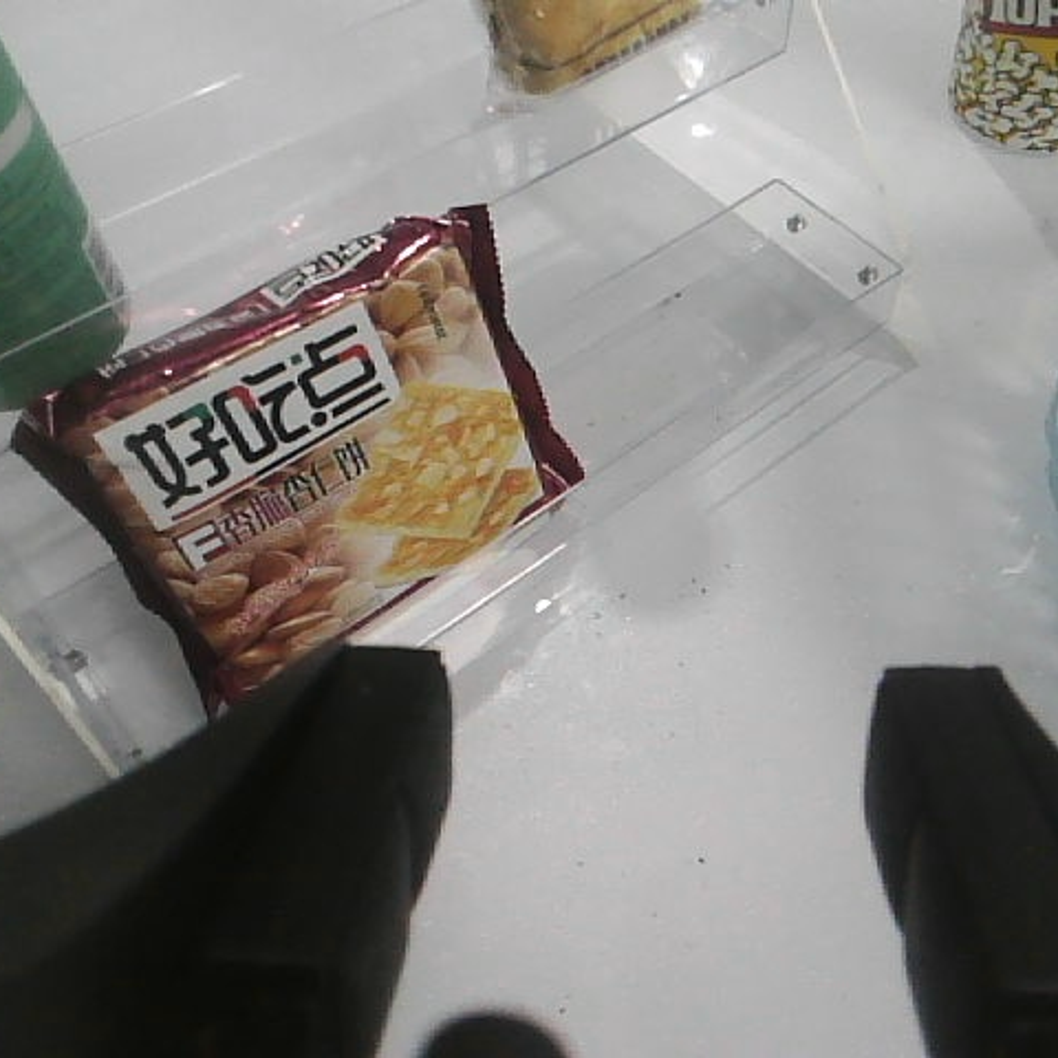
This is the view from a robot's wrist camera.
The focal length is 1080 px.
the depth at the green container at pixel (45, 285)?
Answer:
It's roughly 11.6 in from the lens.
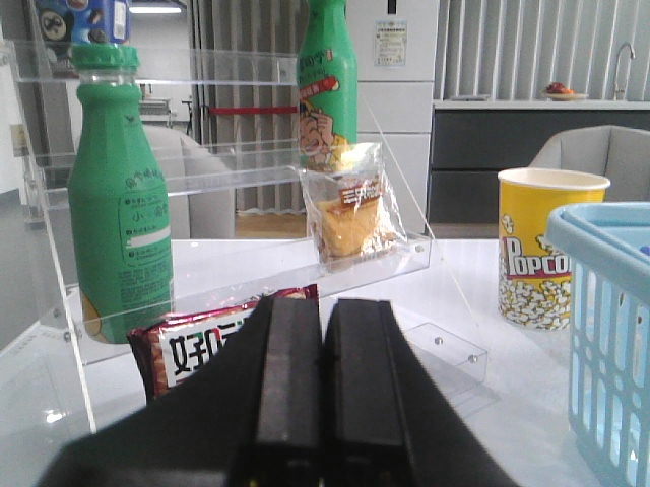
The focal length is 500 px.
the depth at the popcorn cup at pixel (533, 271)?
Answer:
It's roughly 22.7 in from the lens.
